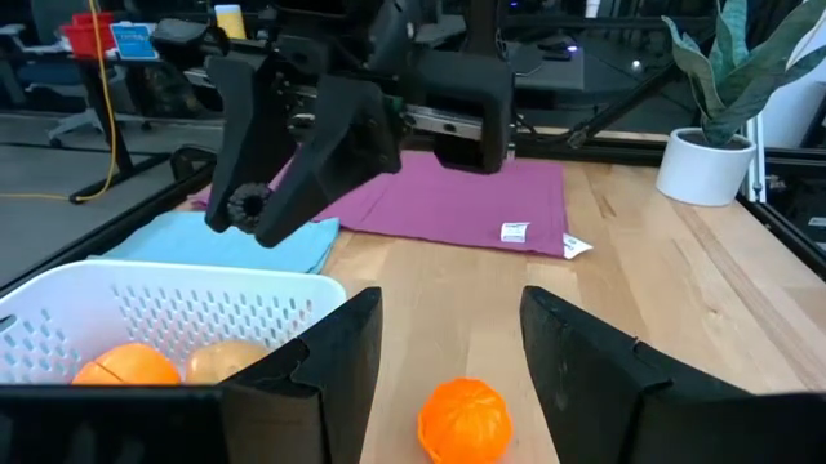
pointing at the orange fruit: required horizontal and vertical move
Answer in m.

Roughly 0.017 m to the right and 0.118 m down.

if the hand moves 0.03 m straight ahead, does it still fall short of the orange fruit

yes

